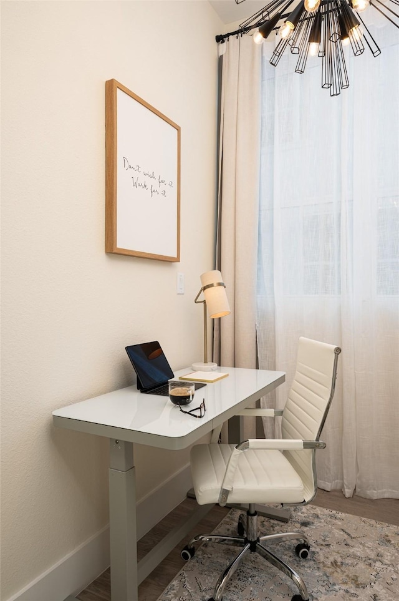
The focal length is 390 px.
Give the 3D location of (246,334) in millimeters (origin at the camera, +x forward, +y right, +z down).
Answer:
(2564, 307, 224)

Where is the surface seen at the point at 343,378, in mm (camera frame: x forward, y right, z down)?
(2344, 862, 465)

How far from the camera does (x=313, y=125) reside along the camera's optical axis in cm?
246

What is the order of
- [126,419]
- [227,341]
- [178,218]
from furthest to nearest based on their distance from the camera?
[227,341], [178,218], [126,419]

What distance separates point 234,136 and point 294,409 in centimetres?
182

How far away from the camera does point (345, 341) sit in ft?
7.69

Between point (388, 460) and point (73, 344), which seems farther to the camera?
point (388, 460)

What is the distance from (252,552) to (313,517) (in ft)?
1.88

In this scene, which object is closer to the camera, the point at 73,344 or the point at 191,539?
the point at 73,344

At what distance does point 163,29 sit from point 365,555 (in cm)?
277

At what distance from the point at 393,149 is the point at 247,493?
6.61 ft

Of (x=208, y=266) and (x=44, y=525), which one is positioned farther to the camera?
(x=208, y=266)

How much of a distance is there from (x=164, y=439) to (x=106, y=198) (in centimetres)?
104

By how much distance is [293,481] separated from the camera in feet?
4.91

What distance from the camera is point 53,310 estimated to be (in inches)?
57.1

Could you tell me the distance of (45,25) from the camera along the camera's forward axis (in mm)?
1396

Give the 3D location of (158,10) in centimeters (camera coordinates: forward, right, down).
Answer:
(205, -22, -151)

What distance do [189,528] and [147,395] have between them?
0.72 metres

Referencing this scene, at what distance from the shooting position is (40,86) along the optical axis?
54.4 inches

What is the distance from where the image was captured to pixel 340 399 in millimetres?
2396

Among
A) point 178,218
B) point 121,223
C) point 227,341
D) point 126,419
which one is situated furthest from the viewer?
point 227,341

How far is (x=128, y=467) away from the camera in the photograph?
131cm

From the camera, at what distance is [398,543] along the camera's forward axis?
6.02ft
